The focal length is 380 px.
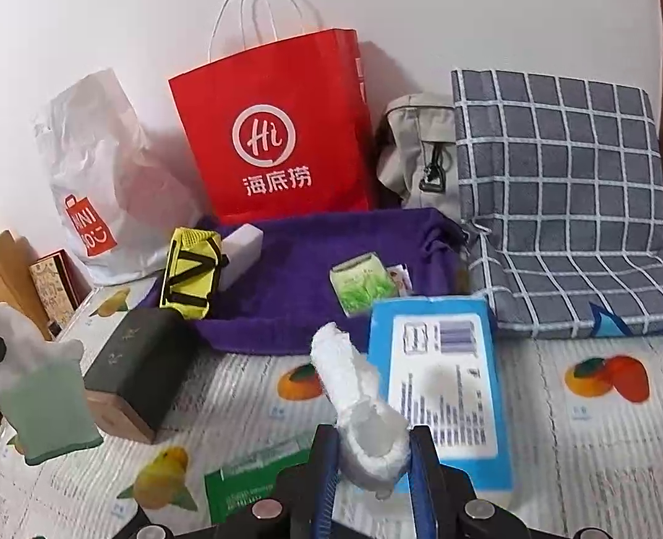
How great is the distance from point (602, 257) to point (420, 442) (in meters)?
0.397

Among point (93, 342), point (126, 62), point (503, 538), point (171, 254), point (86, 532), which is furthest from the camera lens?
point (126, 62)

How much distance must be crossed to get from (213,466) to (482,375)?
21.7 centimetres

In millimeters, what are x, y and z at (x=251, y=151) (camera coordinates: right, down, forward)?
(-106, -157, 477)

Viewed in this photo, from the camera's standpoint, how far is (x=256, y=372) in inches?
13.47

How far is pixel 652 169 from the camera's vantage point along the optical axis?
325mm

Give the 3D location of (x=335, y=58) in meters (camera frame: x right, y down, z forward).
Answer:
(-0.002, -0.249, 0.398)

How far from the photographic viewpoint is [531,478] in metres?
0.201

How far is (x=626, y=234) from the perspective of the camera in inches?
13.82

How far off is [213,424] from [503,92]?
0.433 m

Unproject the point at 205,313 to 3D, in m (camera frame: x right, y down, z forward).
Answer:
(-0.139, 0.044, 0.400)

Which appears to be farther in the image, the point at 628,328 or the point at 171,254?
the point at 171,254

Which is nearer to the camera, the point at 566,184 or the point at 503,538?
the point at 503,538

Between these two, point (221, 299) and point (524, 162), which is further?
point (221, 299)

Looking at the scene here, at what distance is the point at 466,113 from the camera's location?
0.358 meters

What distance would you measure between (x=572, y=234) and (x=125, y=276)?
0.632m

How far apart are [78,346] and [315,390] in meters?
0.196

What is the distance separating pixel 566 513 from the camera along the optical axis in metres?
0.171

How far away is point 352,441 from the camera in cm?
10.3

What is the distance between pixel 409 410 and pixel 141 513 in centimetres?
23.4

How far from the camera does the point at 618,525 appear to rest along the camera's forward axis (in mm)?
150

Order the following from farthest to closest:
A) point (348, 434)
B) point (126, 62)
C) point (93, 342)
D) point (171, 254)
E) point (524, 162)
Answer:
point (126, 62) > point (93, 342) > point (171, 254) > point (524, 162) > point (348, 434)

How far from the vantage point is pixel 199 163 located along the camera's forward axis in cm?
50.3
